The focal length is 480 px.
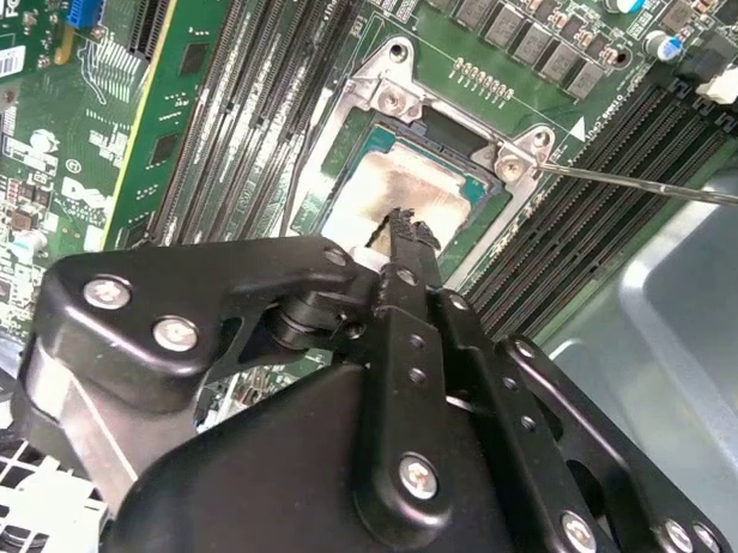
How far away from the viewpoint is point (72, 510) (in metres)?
0.23

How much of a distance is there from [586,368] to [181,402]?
166 millimetres

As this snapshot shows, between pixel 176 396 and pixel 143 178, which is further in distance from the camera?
pixel 143 178

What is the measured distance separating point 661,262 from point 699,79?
7.0 cm

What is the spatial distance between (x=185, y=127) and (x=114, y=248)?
0.04m

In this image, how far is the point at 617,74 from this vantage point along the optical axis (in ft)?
0.48

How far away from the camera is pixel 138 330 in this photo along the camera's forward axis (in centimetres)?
6.6

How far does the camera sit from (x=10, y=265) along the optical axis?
0.19m

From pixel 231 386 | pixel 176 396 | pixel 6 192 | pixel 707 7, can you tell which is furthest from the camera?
pixel 231 386

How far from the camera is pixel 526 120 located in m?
0.16

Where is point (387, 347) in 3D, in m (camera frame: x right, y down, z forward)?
(0.003, 0.013, 0.085)

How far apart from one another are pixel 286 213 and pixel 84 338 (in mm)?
117

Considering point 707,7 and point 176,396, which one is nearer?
point 176,396

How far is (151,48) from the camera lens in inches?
5.34

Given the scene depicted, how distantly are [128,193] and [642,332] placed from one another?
18.0 cm

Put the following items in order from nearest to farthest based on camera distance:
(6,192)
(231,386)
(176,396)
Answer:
1. (176,396)
2. (6,192)
3. (231,386)

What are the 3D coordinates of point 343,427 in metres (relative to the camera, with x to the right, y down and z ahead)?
(-0.004, 0.023, 0.072)

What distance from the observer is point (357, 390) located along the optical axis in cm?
8.1

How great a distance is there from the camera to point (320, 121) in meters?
0.16

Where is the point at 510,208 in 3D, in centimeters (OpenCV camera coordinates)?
(5.2, -2.5, 17.3)

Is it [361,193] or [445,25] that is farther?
[361,193]

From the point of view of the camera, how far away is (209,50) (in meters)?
0.14
